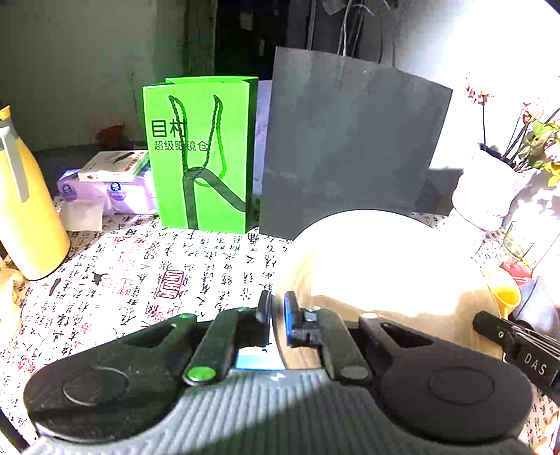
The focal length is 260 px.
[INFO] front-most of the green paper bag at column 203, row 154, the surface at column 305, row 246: the surface at column 305, row 246
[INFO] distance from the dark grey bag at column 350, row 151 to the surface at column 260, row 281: 24.6 cm
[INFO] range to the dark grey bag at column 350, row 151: 36.7 cm
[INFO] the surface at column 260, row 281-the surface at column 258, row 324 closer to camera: the surface at column 258, row 324
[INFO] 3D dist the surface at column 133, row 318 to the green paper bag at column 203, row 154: 27.7 cm
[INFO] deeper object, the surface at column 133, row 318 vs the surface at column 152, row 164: the surface at column 152, row 164
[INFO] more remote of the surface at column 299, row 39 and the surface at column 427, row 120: the surface at column 299, row 39
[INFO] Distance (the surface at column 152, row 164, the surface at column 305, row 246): 34.2 cm
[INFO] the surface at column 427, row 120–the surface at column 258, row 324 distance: 35.9 cm
